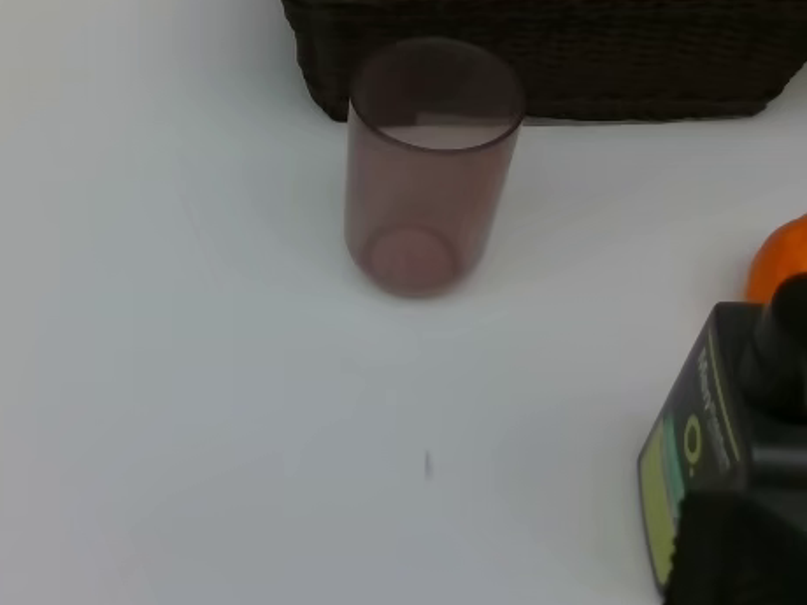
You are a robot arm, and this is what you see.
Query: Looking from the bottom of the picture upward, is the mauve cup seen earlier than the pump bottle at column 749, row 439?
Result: no
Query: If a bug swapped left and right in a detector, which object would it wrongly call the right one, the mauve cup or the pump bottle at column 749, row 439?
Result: the mauve cup
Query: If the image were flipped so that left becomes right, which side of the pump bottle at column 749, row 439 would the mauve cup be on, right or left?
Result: right
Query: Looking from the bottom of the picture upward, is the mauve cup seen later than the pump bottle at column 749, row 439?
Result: yes
